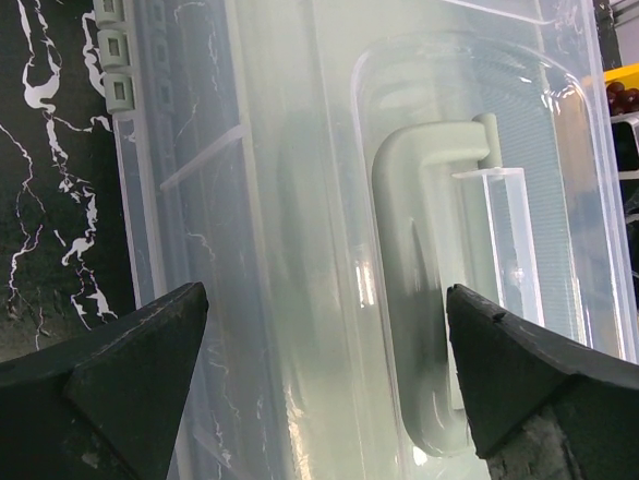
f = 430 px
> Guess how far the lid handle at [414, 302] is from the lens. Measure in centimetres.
14.8 centimetres
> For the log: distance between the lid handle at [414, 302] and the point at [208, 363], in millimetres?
78 millimetres
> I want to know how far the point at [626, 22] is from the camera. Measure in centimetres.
67.9 centimetres
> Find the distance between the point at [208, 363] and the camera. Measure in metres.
0.157 metres
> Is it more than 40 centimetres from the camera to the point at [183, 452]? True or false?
false
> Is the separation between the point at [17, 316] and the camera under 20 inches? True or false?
true
